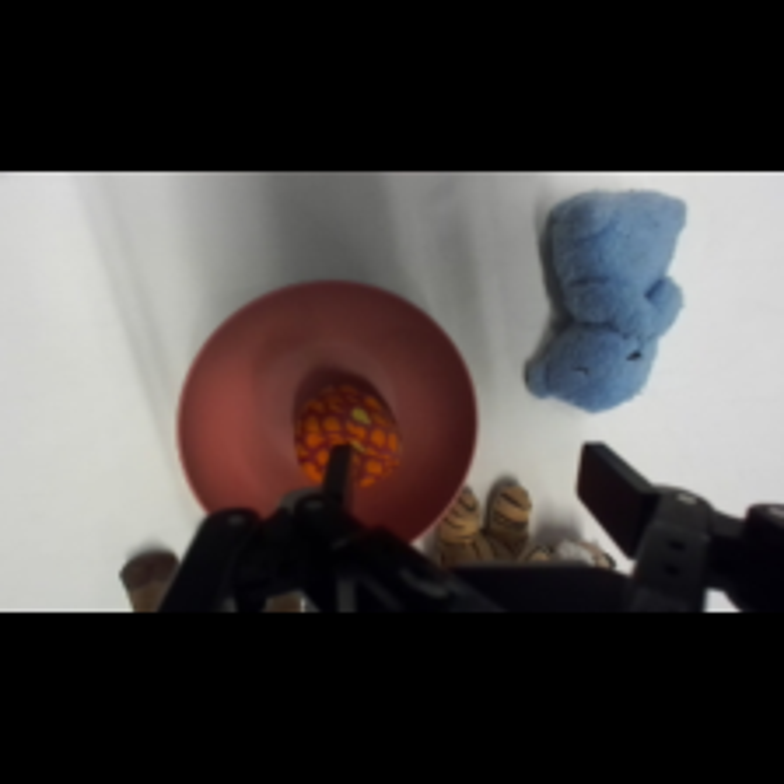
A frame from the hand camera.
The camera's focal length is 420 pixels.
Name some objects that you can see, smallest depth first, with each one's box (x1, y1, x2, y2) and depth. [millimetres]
1. blue teddy bear: [528, 192, 686, 413]; 258 mm
2. red bowl: [178, 284, 476, 542]; 289 mm
3. brown striped plush toy: [434, 483, 616, 567]; 317 mm

